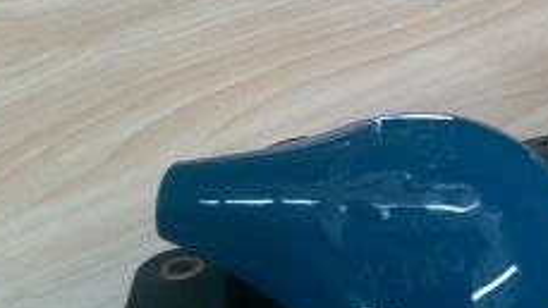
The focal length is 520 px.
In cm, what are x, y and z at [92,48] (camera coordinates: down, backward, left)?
(-5.3, -28.3, 9.0)

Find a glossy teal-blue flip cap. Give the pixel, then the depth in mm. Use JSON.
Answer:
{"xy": [379, 247], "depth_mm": 68}

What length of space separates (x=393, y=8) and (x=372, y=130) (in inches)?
8.85

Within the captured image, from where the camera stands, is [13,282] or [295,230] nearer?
[295,230]

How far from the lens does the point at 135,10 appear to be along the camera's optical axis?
295 millimetres

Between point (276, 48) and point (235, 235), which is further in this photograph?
point (276, 48)

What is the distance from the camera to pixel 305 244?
2.81 inches

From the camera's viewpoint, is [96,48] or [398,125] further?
[96,48]

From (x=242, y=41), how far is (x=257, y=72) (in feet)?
0.072

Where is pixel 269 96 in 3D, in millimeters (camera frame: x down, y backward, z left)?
(-28, -259, 1)

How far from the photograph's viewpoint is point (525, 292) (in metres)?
0.064

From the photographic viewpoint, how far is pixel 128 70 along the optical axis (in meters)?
0.275

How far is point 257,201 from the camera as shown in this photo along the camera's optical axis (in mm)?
75

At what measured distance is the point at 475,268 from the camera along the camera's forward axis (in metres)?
0.065

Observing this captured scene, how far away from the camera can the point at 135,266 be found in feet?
0.730

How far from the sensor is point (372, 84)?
0.848ft

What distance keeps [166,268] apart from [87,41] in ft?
0.766
